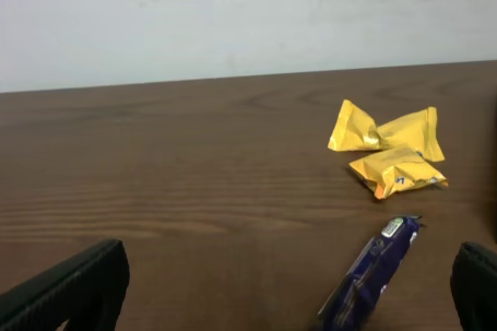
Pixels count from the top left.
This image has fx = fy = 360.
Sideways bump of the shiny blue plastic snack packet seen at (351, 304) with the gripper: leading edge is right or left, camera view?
right
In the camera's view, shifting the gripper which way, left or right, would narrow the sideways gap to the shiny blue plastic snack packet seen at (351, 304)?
right
